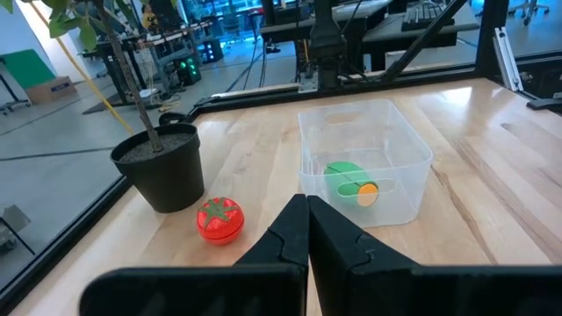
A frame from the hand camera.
width of the tomato in scene (cm) = 5.4
the tomato observed depth (cm) = 31.9
